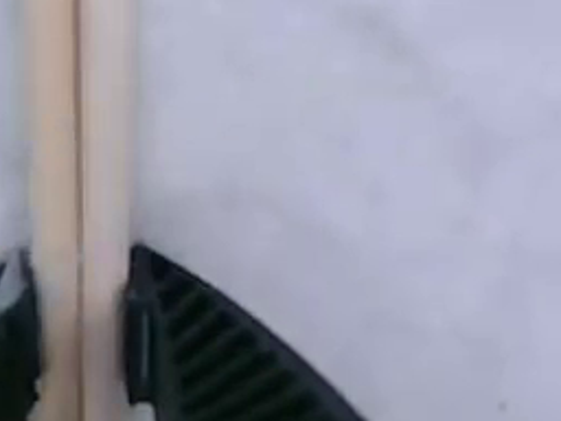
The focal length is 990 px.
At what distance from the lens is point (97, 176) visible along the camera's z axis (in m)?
0.126

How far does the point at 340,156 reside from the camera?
5.47 inches

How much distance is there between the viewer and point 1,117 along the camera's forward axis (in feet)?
0.429

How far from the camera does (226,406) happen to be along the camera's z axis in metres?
0.106

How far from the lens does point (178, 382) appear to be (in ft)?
0.359

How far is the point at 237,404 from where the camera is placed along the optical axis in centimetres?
10.6

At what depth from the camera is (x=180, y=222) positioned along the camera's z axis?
0.141 meters

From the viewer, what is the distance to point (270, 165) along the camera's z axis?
138 mm

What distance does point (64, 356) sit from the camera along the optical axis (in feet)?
0.440
